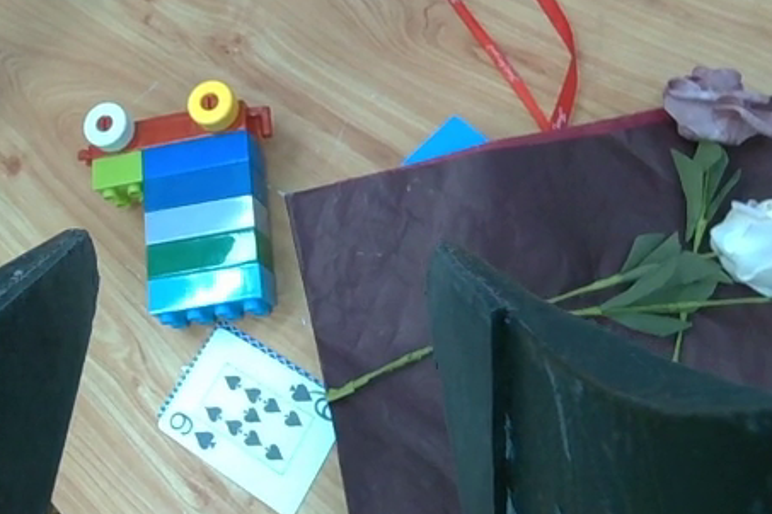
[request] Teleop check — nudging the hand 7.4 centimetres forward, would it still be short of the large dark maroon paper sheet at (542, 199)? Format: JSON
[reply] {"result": true}
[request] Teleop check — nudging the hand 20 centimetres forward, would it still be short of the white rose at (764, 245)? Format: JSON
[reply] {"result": false}
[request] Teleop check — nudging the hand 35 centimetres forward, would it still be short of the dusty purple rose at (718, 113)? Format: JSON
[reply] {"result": false}
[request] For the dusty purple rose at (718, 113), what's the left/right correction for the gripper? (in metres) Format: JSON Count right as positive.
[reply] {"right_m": 0.220}
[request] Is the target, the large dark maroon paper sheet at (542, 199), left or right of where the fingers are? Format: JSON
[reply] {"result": "right"}
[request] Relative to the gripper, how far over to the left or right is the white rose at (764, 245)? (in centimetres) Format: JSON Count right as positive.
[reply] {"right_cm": 22.1}
